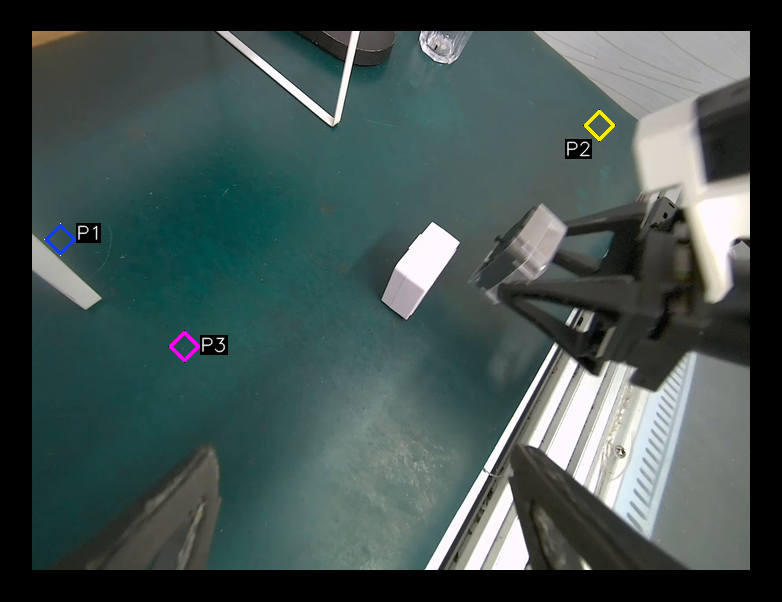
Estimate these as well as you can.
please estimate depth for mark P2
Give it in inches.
Depth: 21.2 inches.

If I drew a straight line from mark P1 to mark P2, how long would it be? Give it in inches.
Around 28.9 inches.

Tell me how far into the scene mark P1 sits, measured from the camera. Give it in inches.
Around 8.2 inches.

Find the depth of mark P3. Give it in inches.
Maybe 8.4 inches.

